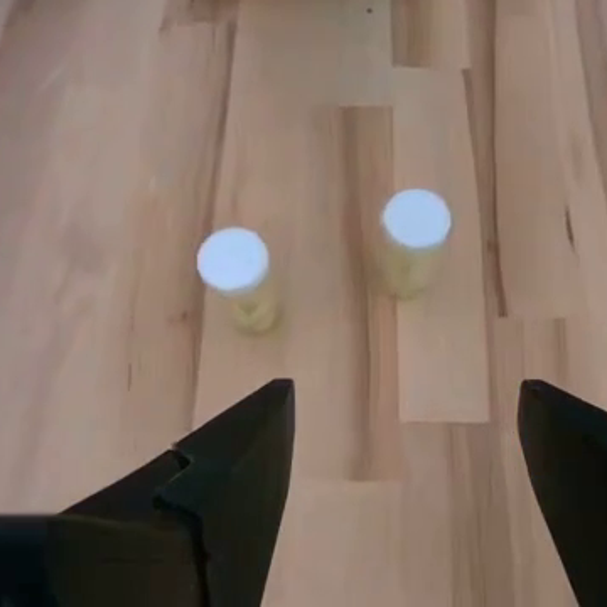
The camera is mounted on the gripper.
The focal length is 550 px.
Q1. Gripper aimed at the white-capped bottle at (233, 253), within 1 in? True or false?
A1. false

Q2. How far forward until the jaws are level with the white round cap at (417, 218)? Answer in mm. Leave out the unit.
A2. 117

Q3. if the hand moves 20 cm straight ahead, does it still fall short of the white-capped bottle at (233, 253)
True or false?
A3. false

